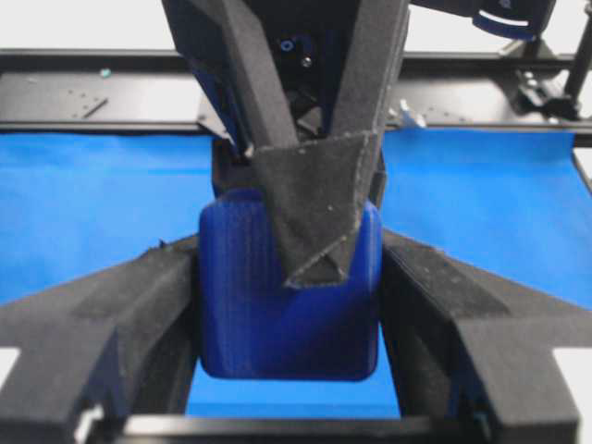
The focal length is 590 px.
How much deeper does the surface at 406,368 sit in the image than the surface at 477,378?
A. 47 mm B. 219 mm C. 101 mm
A
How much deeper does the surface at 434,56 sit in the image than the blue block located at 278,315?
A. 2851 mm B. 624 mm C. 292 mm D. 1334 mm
B
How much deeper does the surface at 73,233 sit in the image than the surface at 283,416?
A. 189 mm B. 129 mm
B
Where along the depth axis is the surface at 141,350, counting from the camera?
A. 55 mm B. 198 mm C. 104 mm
C
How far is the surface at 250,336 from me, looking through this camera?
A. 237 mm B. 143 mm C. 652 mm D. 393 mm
B
